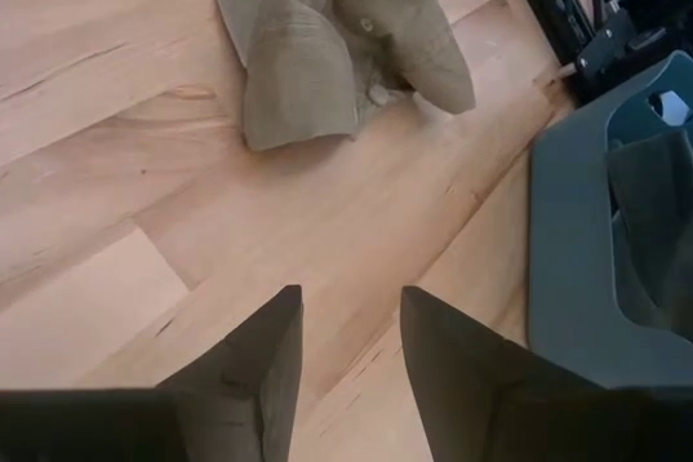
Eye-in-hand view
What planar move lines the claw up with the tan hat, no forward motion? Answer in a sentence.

Slide 0.1 cm to the left and 6.7 cm up.

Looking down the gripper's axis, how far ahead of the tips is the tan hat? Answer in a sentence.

That'd be 14.4 cm.

